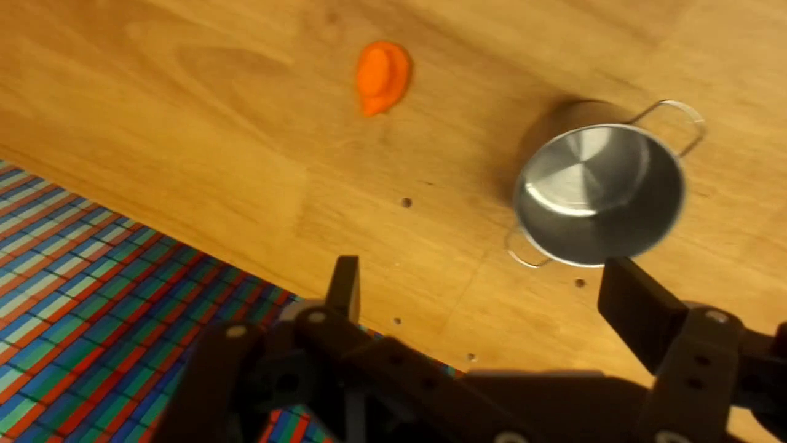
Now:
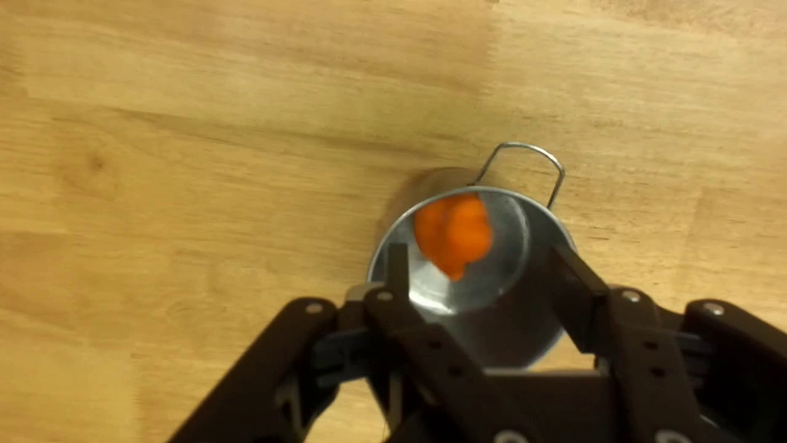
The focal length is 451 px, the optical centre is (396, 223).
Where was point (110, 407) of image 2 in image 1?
[280, 200]
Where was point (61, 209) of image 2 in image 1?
[294, 45]
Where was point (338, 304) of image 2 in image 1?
[470, 180]
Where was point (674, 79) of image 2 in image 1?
out of view
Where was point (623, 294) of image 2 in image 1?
on the gripper
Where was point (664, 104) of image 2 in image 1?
out of view
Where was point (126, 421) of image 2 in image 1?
[288, 214]
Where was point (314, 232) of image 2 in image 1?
[474, 120]
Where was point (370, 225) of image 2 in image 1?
[519, 128]
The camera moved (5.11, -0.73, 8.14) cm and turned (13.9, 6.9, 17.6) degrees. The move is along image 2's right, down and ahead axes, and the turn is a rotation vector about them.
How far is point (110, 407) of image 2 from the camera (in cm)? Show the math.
Match in image 1: (280, 200)
Lens distortion: small
Corrected for the turn = (280, 200) rotated by (-13.9, -6.9, -17.6) degrees = (232, 358)
Shift in x = 232 − 110 = 122 px
Pixels from centre = 232 − 396 = -164 px
Depth = (focal length × move right − pixels from centre × move ahead) ÷ shift = (451 × 5.11 − (-164) × 8.14) ÷ 122 = (2304.61 − (-1334.96)) ÷ 122 = 3639.57 ÷ 122 = 29.8 cm
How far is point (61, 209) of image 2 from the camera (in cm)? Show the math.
Match in image 1: (294, 45)
Lens distortion: small
Corrected for the turn = (294, 45) rotated by (-13.9, -6.9, -17.6) degrees = (210, 202)
Shift in x = 210 − 61 = 149 px
Pixels from centre = 210 − 396 = -186 px
Depth = (focal length × move right − pixels from centre × move ahead) ÷ shift = (451 × 5.11 − (-186) × 8.14) ÷ 149 = (2304.61 − (-1514.04)) ÷ 149 = 3818.65 ÷ 149 = 25.6 cm
